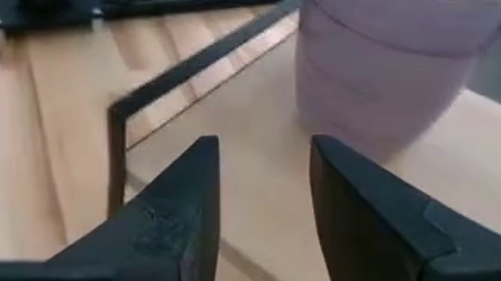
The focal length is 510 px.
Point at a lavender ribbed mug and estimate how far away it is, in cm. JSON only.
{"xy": [370, 103], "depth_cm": 23.3}
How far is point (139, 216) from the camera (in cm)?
6.9
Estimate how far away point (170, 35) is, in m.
0.610
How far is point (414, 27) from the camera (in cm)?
20.1
